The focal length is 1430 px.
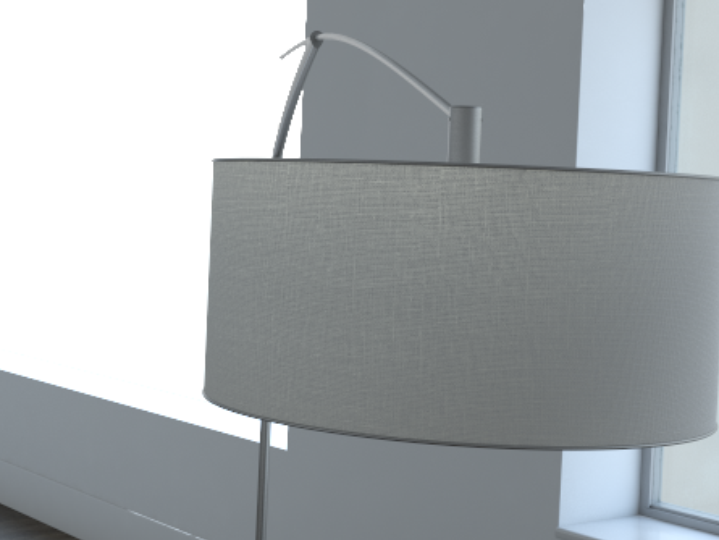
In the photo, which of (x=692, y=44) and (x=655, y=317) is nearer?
(x=655, y=317)

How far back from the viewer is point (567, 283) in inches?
41.3

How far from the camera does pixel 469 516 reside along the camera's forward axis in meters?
4.14

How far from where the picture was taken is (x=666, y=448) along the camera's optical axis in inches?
569

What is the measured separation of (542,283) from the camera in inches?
41.1

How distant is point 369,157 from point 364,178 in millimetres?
3422

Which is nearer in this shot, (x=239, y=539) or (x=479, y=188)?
(x=479, y=188)

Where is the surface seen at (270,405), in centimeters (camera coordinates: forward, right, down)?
(110, -7, 10)

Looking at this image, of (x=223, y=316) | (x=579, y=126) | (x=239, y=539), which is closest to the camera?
(x=223, y=316)

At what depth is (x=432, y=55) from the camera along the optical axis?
4253 millimetres

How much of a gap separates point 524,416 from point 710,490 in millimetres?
13817

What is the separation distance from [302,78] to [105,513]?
3394 millimetres

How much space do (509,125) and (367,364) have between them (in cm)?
303

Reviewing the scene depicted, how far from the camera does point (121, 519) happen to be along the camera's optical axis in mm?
5531

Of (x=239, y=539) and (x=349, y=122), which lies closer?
(x=349, y=122)

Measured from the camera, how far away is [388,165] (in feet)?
3.43

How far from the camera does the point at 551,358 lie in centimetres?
105

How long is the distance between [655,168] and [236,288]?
307 cm

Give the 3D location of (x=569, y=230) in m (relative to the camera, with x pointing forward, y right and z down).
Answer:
(1.05, 0.15, -0.03)

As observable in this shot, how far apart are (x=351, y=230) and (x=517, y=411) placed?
6.9 inches

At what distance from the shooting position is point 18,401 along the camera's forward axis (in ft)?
20.4

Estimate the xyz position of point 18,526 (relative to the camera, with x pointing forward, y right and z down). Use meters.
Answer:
(5.93, -1.43, 1.08)

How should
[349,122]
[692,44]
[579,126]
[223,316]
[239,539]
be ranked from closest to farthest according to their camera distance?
1. [223,316]
2. [579,126]
3. [349,122]
4. [239,539]
5. [692,44]
